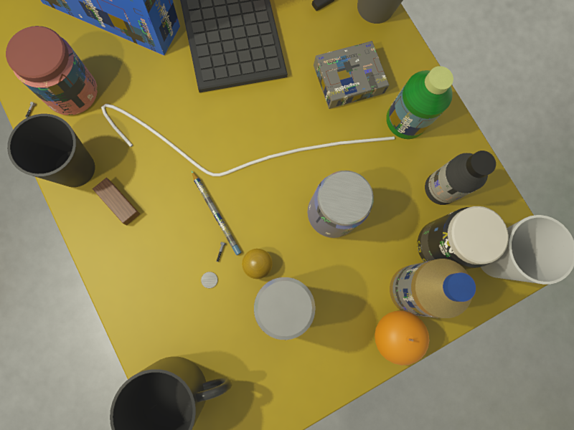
The camera sees the coin located at (209,279) at a depth of 59.3 centimetres.
The depth offset of the point at (505,216) relative to the jar located at (465,237) is 12.7 centimetres.
The distance between the lens and the point at (0,156) is 155.9 centimetres.
In the real scene, the coin located at (209,279) and the jar located at (465,237) are separated by 32.4 centimetres, point to point.
From the camera's viewpoint, the farther of the point at (509,251) and the point at (161,201) is the point at (161,201).
How much farther the point at (417,17) is than the point at (91,170) from the camera: 117.0 centimetres.
Measured from the camera, the block located at (116,201) is 58.7 centimetres away.
The point at (46,64) is at a depth of 52.3 centimetres.
